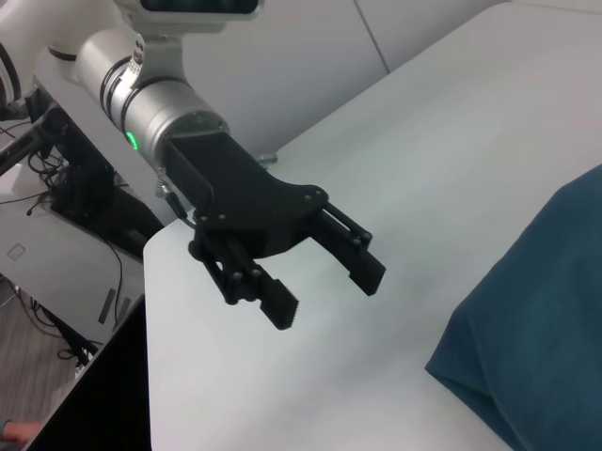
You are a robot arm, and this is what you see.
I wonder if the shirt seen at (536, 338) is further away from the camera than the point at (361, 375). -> No.
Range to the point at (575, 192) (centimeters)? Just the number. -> 34.9
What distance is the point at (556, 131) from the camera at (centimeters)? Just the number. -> 49.9
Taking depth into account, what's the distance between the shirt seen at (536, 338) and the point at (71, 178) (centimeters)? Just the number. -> 139.9
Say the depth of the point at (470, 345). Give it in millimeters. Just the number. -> 335
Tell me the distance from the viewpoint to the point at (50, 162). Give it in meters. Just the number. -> 1.509
